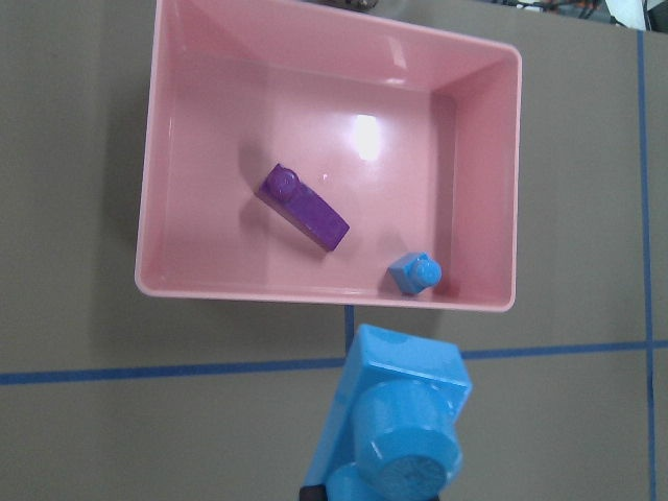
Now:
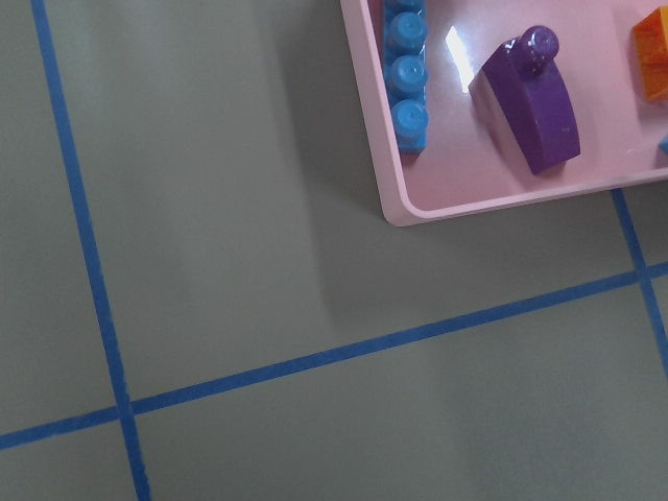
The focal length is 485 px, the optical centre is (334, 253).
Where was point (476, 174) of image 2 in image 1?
[241, 258]
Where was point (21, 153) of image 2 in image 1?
out of view
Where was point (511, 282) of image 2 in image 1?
[246, 347]
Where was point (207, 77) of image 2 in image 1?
[32, 126]
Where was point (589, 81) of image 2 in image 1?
[349, 207]
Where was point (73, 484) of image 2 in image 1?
out of view
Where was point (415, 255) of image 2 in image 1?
[174, 310]
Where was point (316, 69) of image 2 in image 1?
[131, 143]
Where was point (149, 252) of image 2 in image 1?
out of view
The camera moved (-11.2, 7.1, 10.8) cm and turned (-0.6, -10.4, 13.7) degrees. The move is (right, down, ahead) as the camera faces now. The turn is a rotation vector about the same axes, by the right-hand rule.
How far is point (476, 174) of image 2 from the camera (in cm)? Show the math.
Match in image 1: (241, 258)
Lens distortion: small
With the camera's turn undone = (241, 258) rotated by (0.6, 10.4, -13.7) degrees = (332, 264)
Disparity in x = 332 - 476 = -144 px
Pixels from centre = 332 - 334 = -2 px
Depth = (focal length * move right - pixels from centre * move ahead) / disparity = (485 * (-11.2) - (-2) * 10.8) / (-144) = (-5432 - (-21.6)) / (-144) = -5410.4 / (-144) = 37.6 cm
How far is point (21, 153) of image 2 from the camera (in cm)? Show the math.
Match in image 1: out of view, so can't triangulate
Depth ~ 35.0 cm
